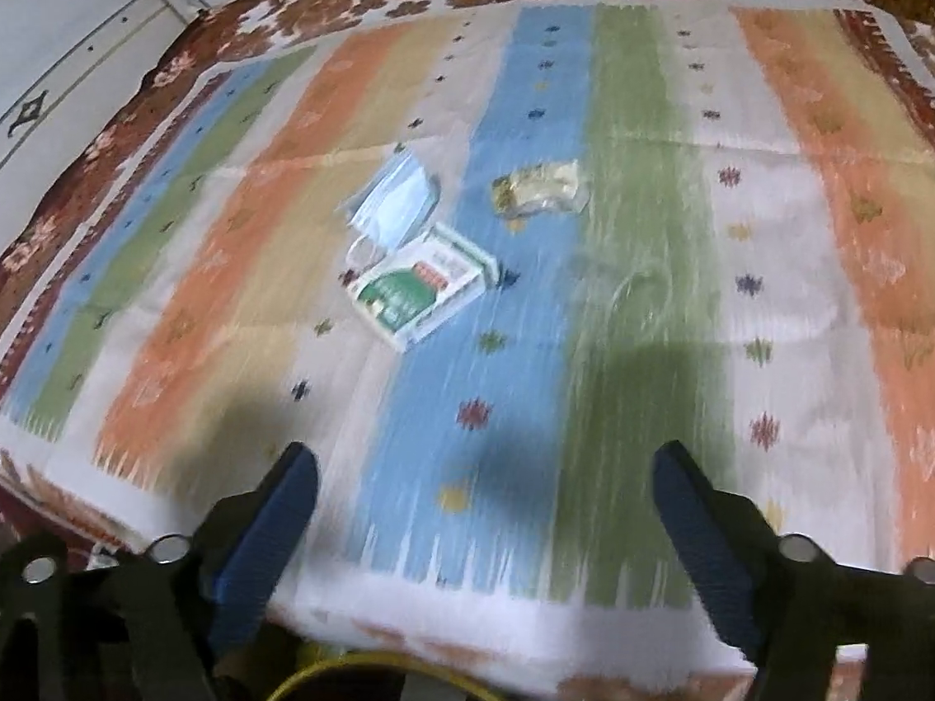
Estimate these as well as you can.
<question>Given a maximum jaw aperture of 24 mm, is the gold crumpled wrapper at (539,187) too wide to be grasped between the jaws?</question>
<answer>Yes.</answer>
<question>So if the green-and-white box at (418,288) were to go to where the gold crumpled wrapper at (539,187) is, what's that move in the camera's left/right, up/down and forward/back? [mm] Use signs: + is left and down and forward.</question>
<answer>(-95, -87, +41)</answer>
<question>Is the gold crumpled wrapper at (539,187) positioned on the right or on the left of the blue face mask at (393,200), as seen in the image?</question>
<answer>right</answer>
